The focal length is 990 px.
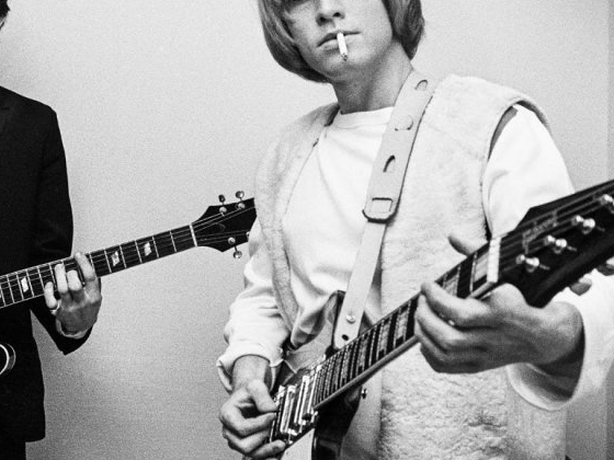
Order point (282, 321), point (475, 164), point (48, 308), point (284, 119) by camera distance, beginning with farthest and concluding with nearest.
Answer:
1. point (284, 119)
2. point (48, 308)
3. point (282, 321)
4. point (475, 164)

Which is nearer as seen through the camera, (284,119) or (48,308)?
(48,308)

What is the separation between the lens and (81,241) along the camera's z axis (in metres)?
2.64

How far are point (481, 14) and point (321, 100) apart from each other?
1.53ft

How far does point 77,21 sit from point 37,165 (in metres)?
0.68

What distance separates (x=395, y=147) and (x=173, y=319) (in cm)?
131

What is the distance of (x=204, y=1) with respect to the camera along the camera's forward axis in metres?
2.63

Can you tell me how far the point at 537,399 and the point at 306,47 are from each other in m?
0.69

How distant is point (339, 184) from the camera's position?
1629mm

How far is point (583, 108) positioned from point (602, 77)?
0.09m

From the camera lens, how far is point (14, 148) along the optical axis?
2.08 meters

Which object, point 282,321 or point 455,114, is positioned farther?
point 282,321

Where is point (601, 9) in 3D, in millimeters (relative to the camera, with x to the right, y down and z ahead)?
(737, -555, 2511)

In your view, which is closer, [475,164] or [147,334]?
[475,164]

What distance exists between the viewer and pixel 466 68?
254 centimetres

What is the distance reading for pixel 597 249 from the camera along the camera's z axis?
1016 millimetres

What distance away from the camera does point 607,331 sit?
120 cm

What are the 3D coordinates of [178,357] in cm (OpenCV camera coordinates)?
(-35, 35, 268)

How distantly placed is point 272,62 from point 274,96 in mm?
94

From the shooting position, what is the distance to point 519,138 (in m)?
1.41

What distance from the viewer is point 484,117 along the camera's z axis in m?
1.44

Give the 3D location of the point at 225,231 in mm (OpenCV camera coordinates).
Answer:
(-175, 4, 2105)

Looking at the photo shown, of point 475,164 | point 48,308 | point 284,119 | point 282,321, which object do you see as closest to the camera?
point 475,164
